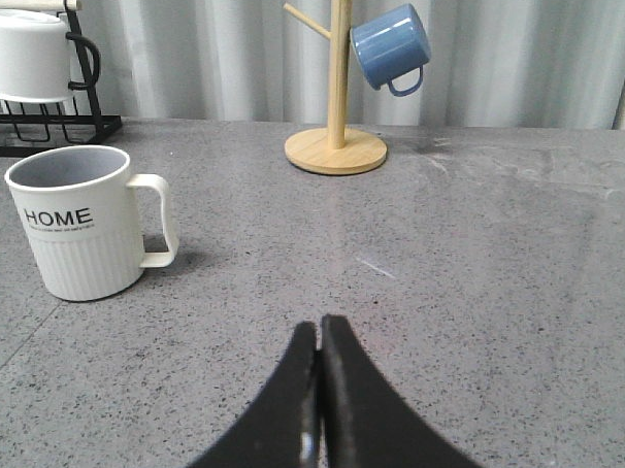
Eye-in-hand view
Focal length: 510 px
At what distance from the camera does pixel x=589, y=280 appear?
approx. 39.9 cm
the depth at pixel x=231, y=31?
approx. 70.1 cm
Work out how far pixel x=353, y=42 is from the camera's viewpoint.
approx. 52.5 cm
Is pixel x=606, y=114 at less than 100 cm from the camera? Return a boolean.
true
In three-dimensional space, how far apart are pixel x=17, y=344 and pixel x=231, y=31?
approx. 50.9 cm
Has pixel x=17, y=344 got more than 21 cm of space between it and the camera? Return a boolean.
true
